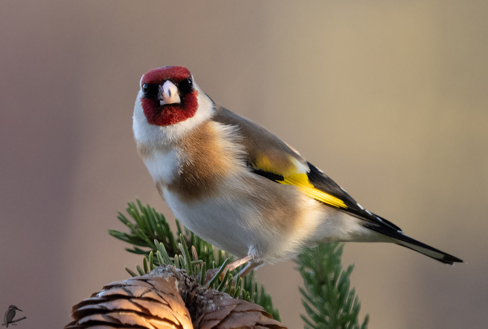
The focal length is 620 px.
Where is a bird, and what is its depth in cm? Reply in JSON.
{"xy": [244, 180], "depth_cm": 20.2}
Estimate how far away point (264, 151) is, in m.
0.214
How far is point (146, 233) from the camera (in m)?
0.192
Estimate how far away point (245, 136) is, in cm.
21.3
